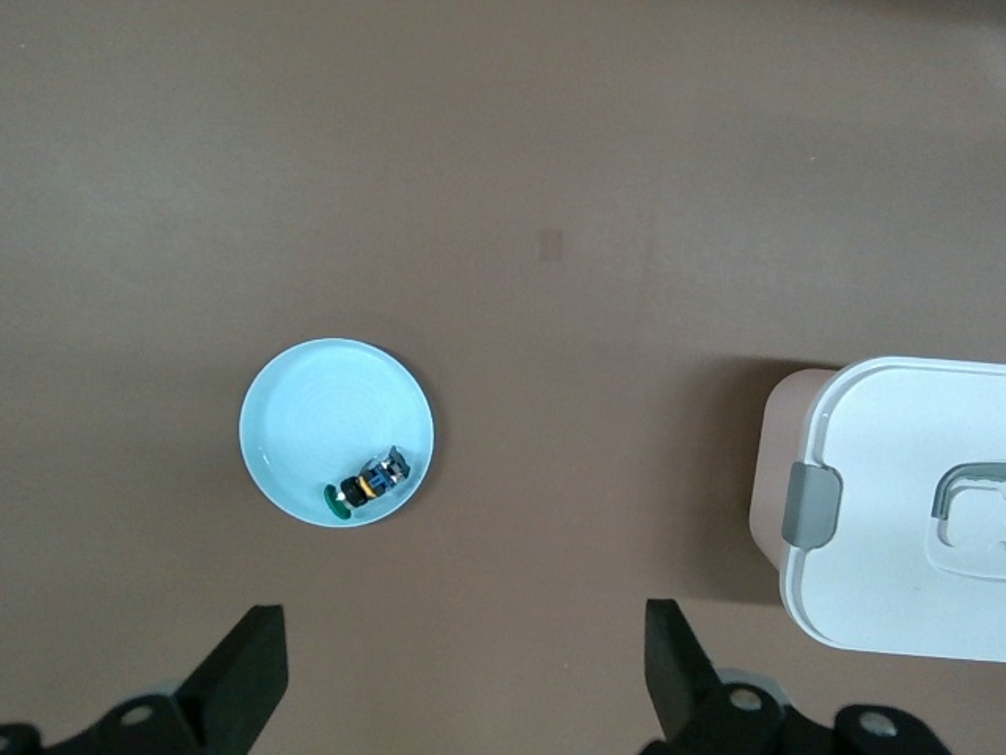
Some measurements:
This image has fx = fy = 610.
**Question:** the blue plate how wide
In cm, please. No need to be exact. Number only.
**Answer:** 18

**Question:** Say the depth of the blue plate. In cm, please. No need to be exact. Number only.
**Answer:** 59

